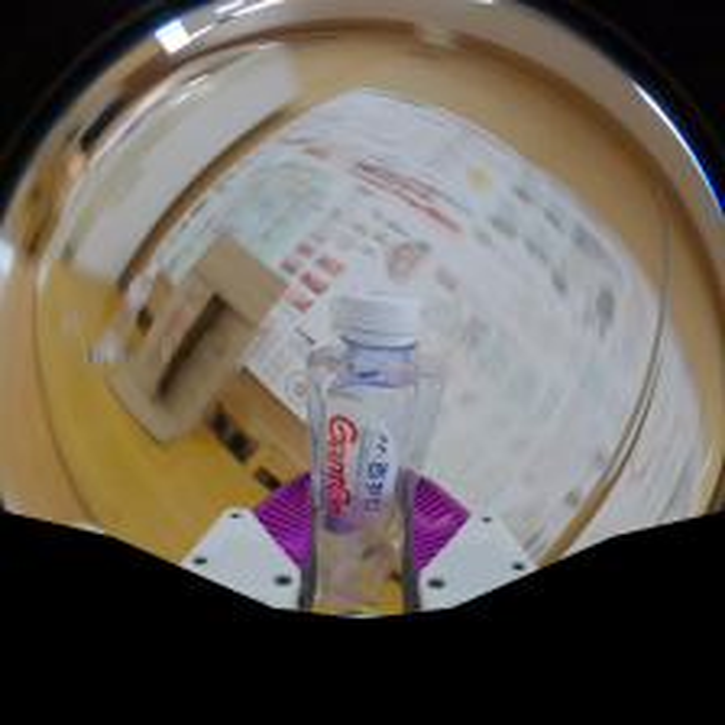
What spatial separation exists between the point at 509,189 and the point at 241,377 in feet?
3.325

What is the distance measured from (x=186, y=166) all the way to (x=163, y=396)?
0.816 meters

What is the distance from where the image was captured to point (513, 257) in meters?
0.681

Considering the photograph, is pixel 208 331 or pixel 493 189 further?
pixel 493 189

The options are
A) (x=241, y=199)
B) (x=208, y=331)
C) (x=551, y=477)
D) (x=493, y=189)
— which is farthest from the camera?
(x=241, y=199)

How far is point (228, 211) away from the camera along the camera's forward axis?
765 mm

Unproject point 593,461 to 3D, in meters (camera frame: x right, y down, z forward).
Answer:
(0.701, 0.303, 0.592)

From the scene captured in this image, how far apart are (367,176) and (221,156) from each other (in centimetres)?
62.4

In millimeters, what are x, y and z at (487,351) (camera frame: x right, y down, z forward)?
(308, -26, 656)

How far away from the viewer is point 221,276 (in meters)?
0.514

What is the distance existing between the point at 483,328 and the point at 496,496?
435 mm

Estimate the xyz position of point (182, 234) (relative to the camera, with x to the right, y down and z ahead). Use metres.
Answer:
(-0.636, -0.448, 0.773)

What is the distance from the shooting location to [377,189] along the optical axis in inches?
28.80

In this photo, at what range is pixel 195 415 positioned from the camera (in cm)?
53.3

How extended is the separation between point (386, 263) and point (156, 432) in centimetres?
66.6

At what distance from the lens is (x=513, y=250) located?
2.242ft

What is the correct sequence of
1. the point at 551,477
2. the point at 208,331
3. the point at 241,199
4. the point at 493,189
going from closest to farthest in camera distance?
the point at 208,331 → the point at 551,477 → the point at 493,189 → the point at 241,199

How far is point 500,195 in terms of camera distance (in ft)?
2.327

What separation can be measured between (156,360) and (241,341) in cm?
21.0

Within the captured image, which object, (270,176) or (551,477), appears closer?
(551,477)

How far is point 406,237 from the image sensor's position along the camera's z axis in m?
0.704

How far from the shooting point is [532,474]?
60.7 centimetres

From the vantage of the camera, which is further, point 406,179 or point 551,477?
point 406,179
